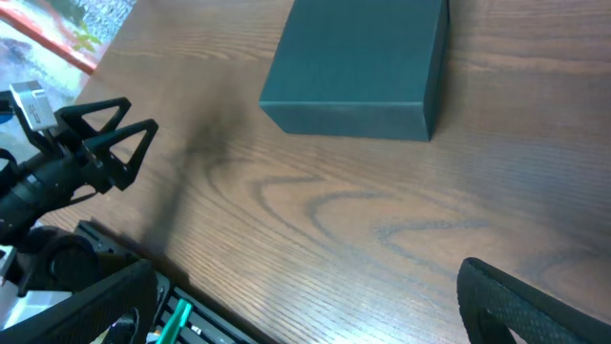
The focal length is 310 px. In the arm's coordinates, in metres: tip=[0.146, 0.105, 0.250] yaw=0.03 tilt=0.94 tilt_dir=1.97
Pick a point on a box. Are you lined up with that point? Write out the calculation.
Box: pixel (350, 86)
Where the gripper would land, going straight down: (419, 302)
Gap right in the picture ≈ -0.032 m
Gap up in the picture ≈ 0.217 m
Picture right, in the arm's axes = (cos(yaw), sin(yaw)) = (cos(0.03), sin(0.03)) = (1.000, 0.030)
Picture up, in the arm's axes = (-sin(yaw), cos(yaw)) = (-0.030, 1.000)
Move = gap right × picture right + gap up × picture up = -0.032 × (1.000, 0.030) + 0.217 × (-0.030, 1.000) = (-0.039, 0.216) m
New position = tip + move = (0.146, 0.105) + (-0.039, 0.216) = (0.107, 0.321) m
Length of the move = √((-0.039)² + 0.216²) = 0.219 m
Lined up (within 0.02 m)? 0.219 ≥ 0.02, so no
